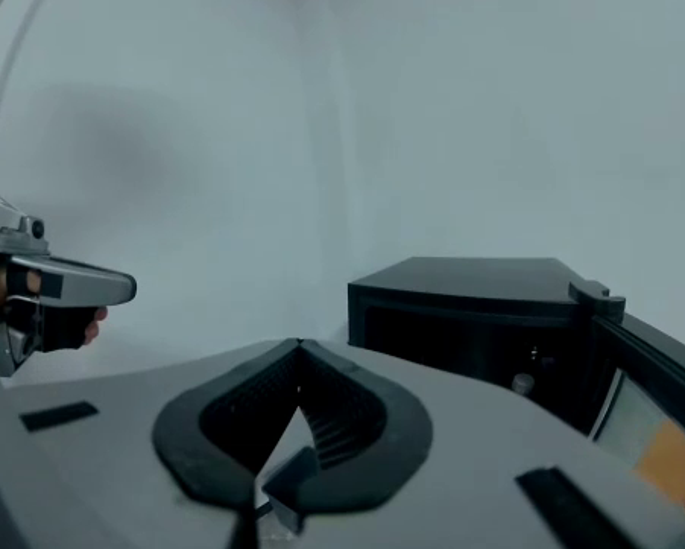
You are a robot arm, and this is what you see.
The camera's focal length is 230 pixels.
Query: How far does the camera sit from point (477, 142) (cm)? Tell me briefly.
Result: The z-distance from the camera to point (477, 142) is 49.8 centimeters.
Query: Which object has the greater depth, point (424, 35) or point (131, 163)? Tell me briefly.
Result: Looking at point (424, 35) and point (131, 163), the one further back is point (424, 35).
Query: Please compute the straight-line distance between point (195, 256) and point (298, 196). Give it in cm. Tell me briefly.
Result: Going straight from point (195, 256) to point (298, 196) covers 39.2 centimeters.
